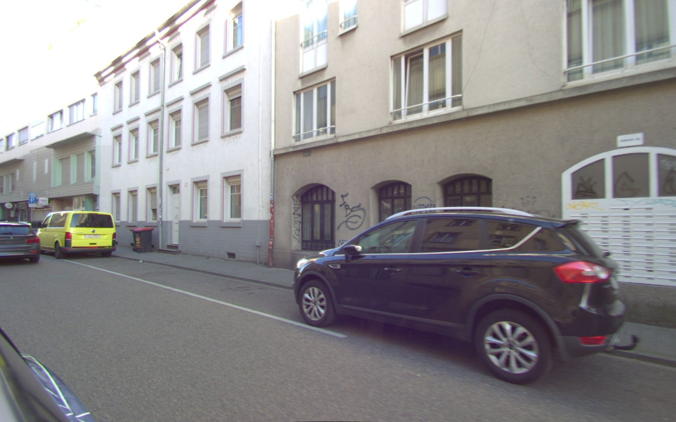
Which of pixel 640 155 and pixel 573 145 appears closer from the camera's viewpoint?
pixel 640 155

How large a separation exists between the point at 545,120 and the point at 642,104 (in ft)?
4.04

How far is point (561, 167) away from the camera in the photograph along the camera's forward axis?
19.1 ft

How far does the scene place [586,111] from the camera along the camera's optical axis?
5596 mm

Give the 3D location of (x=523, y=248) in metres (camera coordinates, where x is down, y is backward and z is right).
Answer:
(0.38, -3.51, 1.90)

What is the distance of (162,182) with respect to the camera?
1574 cm

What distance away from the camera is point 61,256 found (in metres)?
13.8

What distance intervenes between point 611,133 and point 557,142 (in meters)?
0.71

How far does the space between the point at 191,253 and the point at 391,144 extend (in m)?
9.65

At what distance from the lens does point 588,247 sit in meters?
3.29

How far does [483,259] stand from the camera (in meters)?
3.62

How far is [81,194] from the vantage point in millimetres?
21752

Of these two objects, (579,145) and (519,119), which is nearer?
(579,145)

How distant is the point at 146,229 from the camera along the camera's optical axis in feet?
51.4

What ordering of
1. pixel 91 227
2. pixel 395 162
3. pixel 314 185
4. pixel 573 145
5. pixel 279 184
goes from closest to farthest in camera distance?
pixel 573 145 → pixel 395 162 → pixel 314 185 → pixel 279 184 → pixel 91 227

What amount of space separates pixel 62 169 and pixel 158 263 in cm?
1684

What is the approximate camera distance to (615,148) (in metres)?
5.36

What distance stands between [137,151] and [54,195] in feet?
39.9

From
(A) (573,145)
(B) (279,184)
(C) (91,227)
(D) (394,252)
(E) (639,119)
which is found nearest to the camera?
(D) (394,252)

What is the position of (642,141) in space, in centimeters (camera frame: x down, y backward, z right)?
(-98, -514, 454)

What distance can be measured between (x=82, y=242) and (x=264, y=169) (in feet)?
28.3

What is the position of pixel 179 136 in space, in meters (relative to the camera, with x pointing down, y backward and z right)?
(-3.25, -16.06, -7.00)
